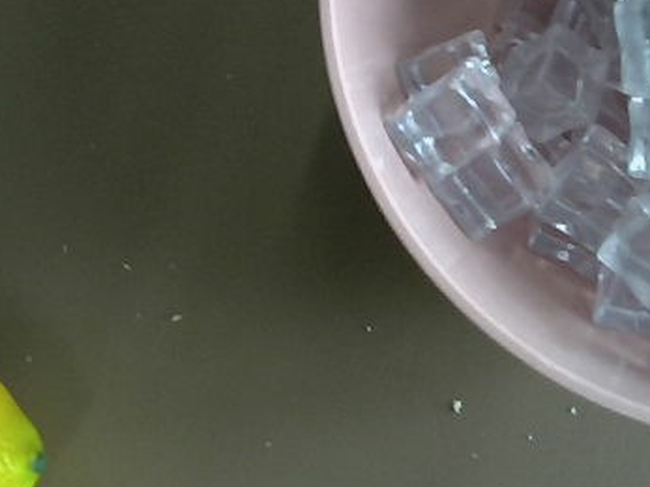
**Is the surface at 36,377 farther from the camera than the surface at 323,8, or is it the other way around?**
The surface at 36,377

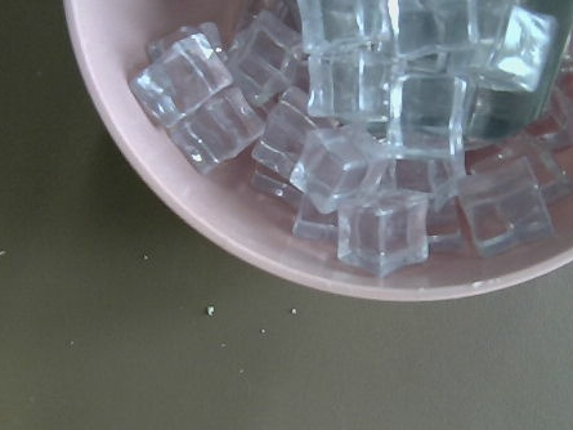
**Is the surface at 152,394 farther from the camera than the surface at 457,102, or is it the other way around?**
The surface at 152,394

